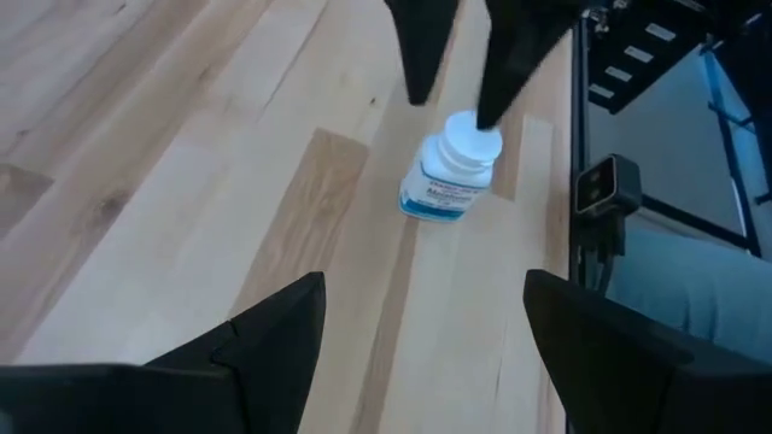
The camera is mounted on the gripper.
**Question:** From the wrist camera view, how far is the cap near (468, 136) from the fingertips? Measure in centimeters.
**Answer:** 15.3 cm.

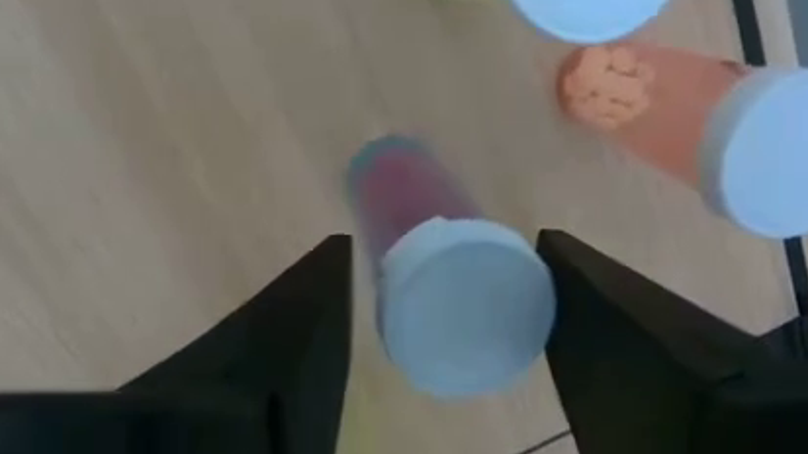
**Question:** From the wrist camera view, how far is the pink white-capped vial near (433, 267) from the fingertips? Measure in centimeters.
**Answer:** 1.8 cm.

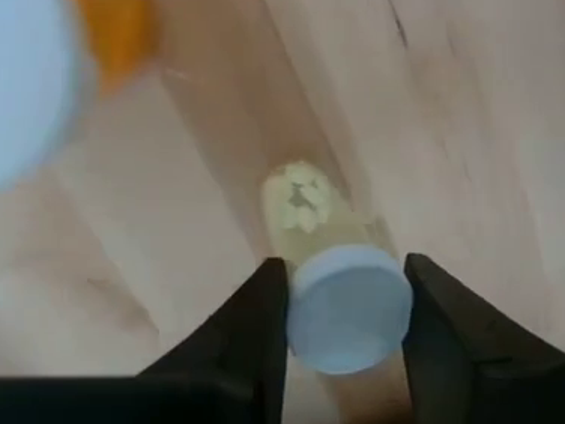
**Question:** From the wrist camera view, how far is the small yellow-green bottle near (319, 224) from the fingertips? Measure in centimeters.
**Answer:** 1.4 cm.

